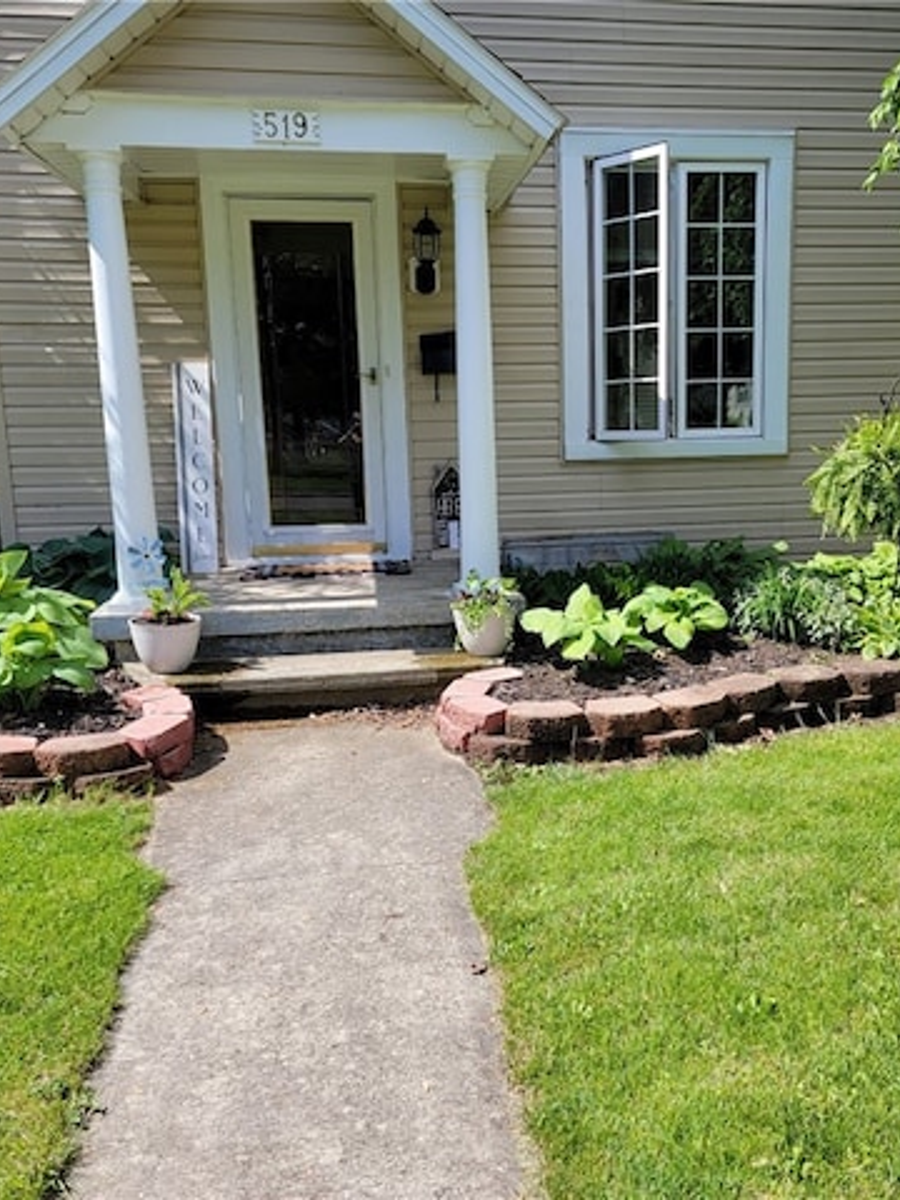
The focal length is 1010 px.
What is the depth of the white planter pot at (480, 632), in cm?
487.1
